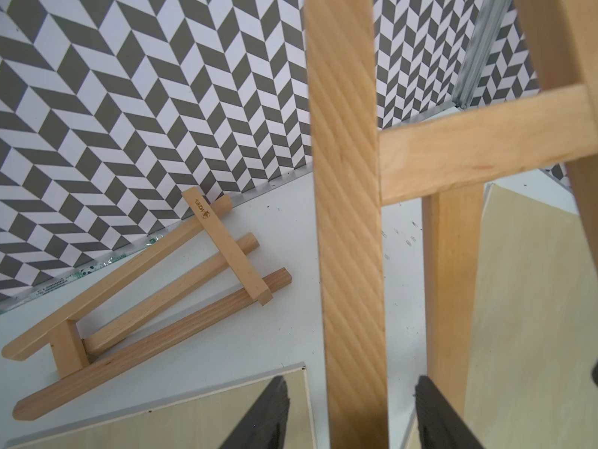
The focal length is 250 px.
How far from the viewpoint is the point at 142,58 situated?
11.22 inches

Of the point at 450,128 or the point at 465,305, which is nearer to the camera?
the point at 450,128

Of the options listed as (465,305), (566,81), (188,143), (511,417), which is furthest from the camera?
(188,143)

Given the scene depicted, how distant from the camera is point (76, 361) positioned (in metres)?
0.295

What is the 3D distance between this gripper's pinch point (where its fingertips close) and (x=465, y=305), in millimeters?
63

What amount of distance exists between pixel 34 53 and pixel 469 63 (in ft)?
2.085

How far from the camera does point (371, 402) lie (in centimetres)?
6.7

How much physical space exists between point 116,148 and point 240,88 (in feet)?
0.530

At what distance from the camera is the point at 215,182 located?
1.356ft

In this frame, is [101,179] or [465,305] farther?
[101,179]

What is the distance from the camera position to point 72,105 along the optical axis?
0.289m

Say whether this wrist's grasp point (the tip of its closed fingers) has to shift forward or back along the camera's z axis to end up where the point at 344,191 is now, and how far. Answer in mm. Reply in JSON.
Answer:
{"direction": "back", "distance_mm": 22}

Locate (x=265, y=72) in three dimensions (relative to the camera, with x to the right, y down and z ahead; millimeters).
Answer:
(-39, -183, 339)

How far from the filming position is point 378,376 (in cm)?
6.7

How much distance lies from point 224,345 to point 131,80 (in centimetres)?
28.7

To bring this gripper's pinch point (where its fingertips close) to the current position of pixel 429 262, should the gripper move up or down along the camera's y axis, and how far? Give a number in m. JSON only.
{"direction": "up", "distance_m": 0.040}

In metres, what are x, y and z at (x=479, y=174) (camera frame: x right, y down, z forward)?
(0.055, -0.014, 0.070)

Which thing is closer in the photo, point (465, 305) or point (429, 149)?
point (429, 149)

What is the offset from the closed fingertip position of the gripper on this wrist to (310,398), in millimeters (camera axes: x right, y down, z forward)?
(0, 118, 166)

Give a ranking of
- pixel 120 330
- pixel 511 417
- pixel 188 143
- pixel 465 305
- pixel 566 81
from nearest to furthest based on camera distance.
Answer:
pixel 566 81 < pixel 465 305 < pixel 511 417 < pixel 120 330 < pixel 188 143

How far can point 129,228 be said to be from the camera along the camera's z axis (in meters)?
0.407

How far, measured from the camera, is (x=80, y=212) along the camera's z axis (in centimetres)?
36.3

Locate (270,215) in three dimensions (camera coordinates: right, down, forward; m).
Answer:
(-0.040, -0.012, 0.406)

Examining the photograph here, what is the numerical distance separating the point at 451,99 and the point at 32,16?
2.083 ft

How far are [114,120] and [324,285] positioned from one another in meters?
0.344

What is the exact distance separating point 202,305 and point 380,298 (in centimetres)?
31.4

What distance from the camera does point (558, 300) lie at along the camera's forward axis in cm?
26.9
